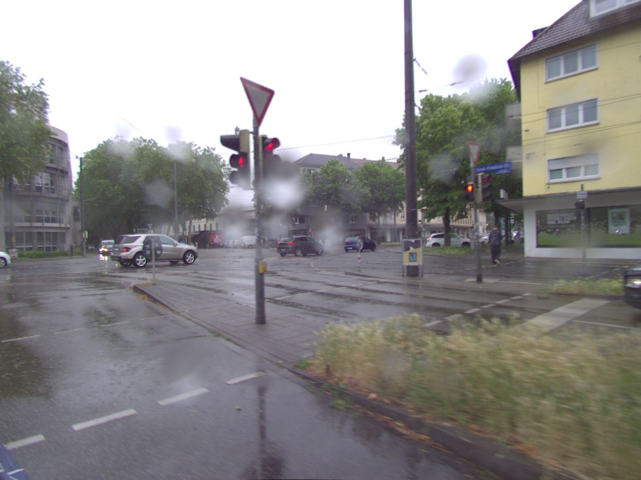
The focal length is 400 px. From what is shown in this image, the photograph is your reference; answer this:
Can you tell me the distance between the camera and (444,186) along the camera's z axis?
33.8m

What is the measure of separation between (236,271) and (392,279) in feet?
26.4

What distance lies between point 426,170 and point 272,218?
110 ft

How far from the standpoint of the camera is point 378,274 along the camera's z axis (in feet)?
48.2

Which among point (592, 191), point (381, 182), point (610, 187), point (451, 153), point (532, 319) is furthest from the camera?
point (381, 182)

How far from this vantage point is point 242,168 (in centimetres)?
652

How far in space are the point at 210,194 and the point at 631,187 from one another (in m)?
56.9

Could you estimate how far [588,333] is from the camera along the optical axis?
19.2 metres

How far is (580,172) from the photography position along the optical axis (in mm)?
21997

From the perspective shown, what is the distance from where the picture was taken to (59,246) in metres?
55.0

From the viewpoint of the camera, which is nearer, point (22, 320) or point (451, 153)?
point (22, 320)

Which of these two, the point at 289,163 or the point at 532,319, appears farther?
the point at 289,163

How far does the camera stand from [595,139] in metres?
21.4

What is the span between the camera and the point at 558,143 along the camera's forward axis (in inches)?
889

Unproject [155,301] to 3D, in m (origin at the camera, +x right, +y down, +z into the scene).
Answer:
(-3.90, 1.42, 9.24)

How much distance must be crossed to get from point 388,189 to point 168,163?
3711 centimetres

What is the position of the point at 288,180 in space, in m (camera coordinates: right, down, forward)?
(-4.96, -9.01, 61.60)

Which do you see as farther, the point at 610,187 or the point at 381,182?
the point at 381,182

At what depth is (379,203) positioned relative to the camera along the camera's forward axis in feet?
239

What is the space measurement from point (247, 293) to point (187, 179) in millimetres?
60767

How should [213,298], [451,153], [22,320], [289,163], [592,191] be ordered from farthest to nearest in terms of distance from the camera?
[289,163] > [451,153] > [592,191] > [213,298] > [22,320]

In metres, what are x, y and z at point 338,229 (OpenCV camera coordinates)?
(3.06, -1.74, 69.54)

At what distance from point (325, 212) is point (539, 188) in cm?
4041
